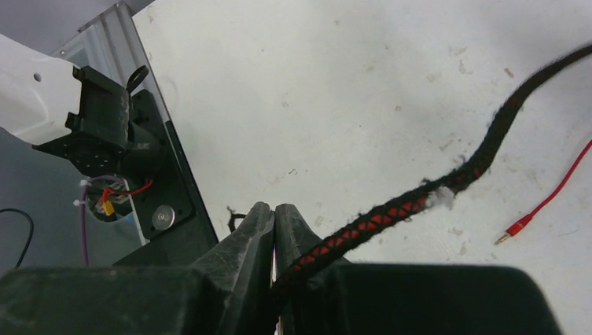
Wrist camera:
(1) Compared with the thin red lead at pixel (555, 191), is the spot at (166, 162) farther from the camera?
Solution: yes
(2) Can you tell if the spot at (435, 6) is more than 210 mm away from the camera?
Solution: yes
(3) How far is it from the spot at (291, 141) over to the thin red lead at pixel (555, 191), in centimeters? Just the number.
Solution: 25.1
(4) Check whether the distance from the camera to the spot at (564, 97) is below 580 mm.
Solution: yes
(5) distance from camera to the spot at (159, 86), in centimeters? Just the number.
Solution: 46.4
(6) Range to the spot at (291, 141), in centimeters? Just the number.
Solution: 38.7
